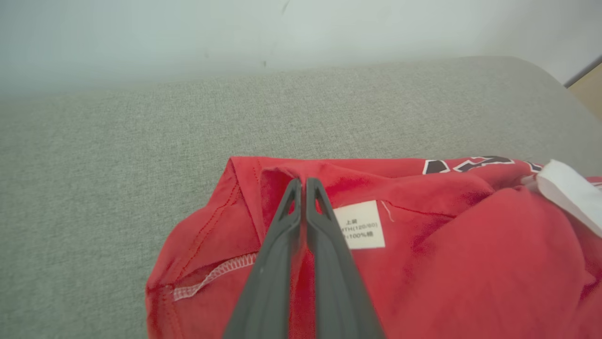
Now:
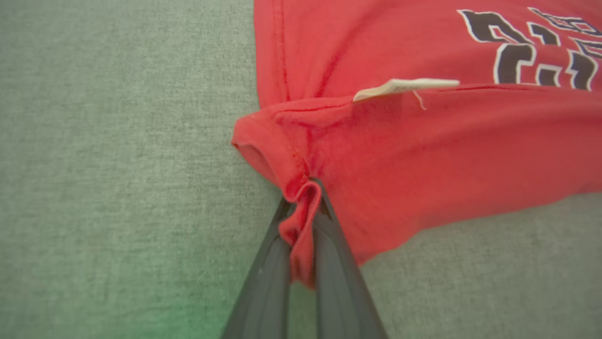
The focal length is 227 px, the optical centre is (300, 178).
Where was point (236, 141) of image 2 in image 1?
moved
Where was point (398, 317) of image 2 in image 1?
out of view
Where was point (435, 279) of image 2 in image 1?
out of view
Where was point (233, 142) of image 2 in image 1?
moved
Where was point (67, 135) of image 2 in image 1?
out of view
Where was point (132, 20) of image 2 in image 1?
out of view
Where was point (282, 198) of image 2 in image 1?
moved
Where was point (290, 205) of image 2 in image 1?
moved
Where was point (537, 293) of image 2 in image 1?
out of view
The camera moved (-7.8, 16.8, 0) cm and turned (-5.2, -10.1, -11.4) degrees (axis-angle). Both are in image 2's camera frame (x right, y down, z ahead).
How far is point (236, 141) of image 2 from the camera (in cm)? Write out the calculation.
Match in image 1: it moved, so can't triangulate
Depth by eye ≈ 9.3 cm
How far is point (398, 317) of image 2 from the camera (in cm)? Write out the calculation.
Match in image 1: out of view, so can't triangulate
Depth by eye ≈ 8.6 cm
